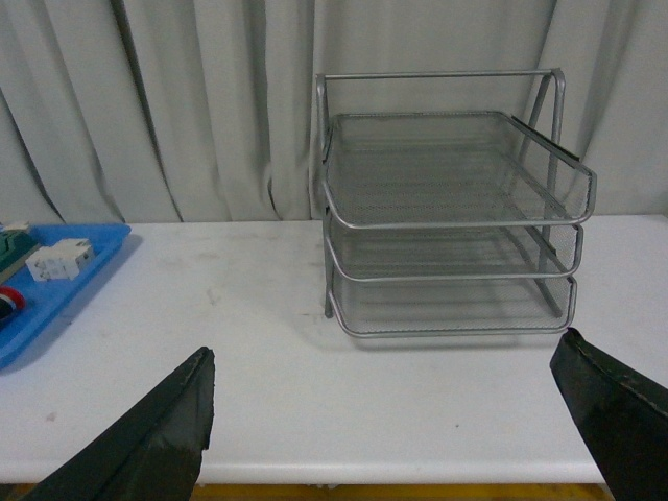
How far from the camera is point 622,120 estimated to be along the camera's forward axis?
626 mm

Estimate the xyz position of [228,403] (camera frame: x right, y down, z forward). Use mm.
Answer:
(-107, 148, 415)

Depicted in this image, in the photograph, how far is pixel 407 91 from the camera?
0.641 m

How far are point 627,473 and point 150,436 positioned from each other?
0.089m

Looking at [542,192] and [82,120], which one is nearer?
[542,192]

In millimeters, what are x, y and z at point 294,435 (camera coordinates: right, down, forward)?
(-36, 166, 381)

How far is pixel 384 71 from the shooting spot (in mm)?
617

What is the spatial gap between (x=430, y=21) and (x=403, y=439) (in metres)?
0.543

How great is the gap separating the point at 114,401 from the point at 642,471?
0.460 metres

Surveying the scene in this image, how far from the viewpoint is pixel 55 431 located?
1.294ft

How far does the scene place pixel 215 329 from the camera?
20.13 inches

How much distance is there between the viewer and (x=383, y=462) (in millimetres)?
355

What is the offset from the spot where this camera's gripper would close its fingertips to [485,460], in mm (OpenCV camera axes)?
(122, 153, 252)

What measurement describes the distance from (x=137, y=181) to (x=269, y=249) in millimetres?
258

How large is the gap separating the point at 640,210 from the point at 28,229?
102.2 cm

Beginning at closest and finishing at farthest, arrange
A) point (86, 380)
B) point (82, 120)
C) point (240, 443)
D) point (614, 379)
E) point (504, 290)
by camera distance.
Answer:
point (614, 379) < point (240, 443) < point (86, 380) < point (504, 290) < point (82, 120)

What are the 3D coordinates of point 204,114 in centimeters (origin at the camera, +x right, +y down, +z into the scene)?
(-20.2, -21.8, 64.0)

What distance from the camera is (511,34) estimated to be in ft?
1.942

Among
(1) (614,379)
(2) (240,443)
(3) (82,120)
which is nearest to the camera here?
(1) (614,379)

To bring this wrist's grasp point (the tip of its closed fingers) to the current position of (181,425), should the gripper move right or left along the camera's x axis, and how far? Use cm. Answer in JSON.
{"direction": "left", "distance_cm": 3.8}

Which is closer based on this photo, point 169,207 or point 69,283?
point 69,283

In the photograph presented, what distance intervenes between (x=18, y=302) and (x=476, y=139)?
2.327 feet

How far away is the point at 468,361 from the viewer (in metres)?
0.451

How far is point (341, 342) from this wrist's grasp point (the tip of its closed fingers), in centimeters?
39.0

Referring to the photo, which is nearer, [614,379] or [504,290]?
[614,379]

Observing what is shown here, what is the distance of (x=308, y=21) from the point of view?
0.562 metres

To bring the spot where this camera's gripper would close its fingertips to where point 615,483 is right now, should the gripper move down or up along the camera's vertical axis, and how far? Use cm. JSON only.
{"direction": "down", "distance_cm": 2.3}
